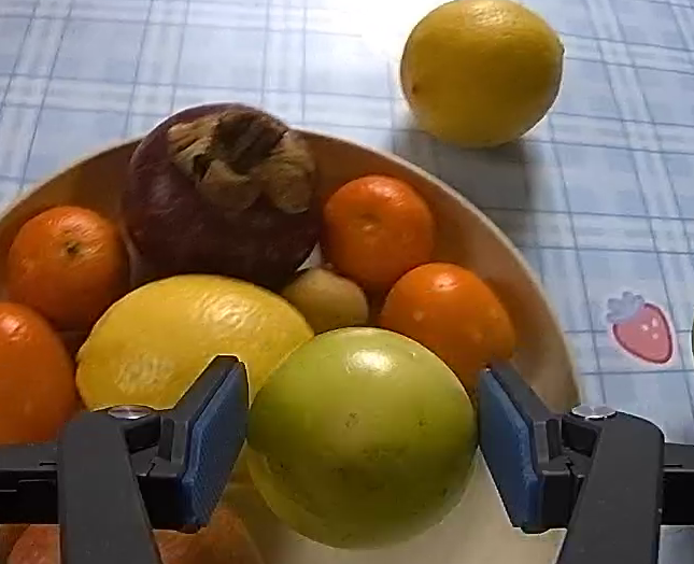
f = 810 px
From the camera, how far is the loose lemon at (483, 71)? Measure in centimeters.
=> 26.8 cm.
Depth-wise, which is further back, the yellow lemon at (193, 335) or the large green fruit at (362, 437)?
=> The yellow lemon.
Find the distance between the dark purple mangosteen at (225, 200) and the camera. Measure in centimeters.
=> 21.5 cm.
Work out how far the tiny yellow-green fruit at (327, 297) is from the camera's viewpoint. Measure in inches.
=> 9.3 in.
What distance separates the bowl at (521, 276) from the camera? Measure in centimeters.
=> 25.0 cm.
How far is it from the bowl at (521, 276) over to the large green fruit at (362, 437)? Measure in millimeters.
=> 122 mm.
